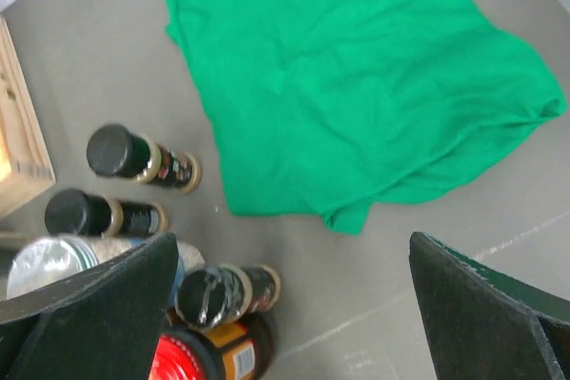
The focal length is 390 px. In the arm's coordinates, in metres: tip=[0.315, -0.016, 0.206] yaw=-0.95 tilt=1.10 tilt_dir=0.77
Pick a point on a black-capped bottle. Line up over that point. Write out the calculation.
Black-capped bottle: at (117, 153)
Where the gripper would land: (358, 256)
Error right in the picture ≈ -0.157 m
Error up in the picture ≈ 0.071 m
Picture right, in the arm's axes = (cos(yaw), sin(yaw)) = (cos(-0.95), sin(-0.95)) = (0.582, -0.813)
Picture up, in the arm's axes = (-sin(yaw), cos(yaw)) = (0.813, 0.582)
Move = error right × picture right + error up × picture up = -0.157 × (0.582, -0.813) + 0.071 × (0.813, 0.582) = (-0.034, 0.169) m
Goal = tip + move = (0.315, -0.016) + (-0.034, 0.169) = (0.281, 0.153) m
Distance to move = √((-0.034)² + 0.169²) = 0.172 m
Lined up to begin with (within 0.02 m)? 0.172 ≥ 0.02, so no
